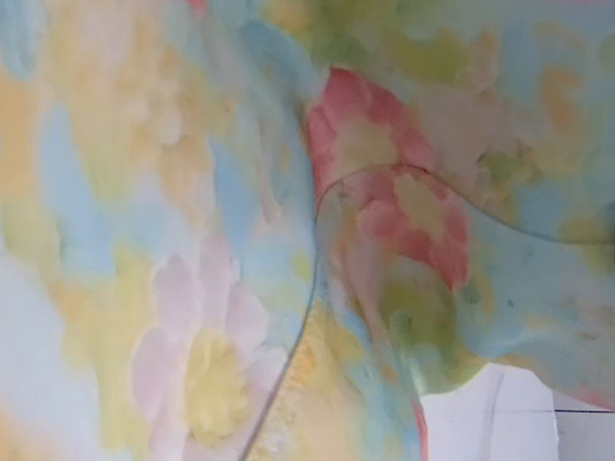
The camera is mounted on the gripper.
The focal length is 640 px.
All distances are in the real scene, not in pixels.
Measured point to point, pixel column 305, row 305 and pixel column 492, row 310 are 5.3 cm apart.
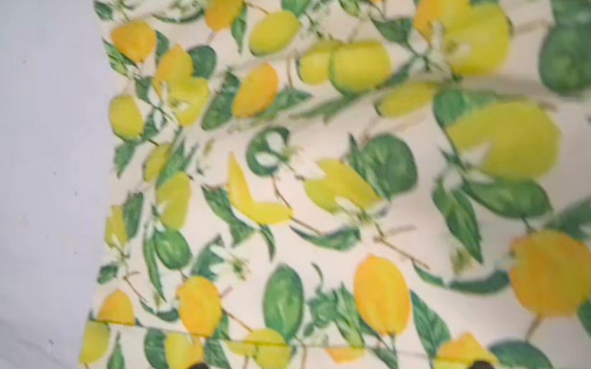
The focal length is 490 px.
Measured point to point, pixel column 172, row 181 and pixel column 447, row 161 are 11.9 cm apart.
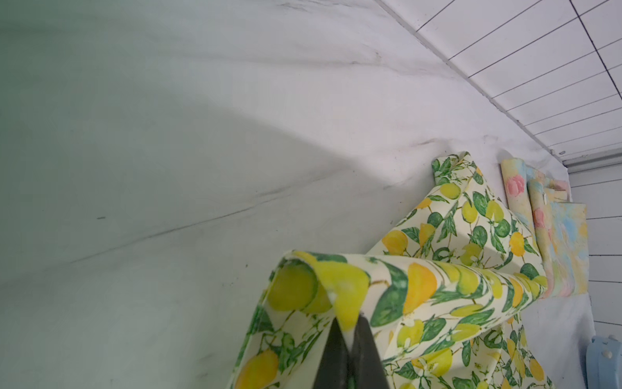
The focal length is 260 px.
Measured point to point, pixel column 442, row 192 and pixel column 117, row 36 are 26.3 cm apart.
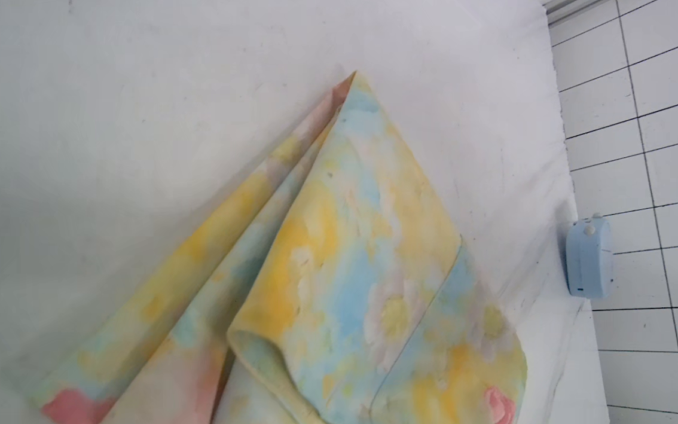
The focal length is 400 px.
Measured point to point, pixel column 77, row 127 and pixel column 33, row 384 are 7.3 cm apart.
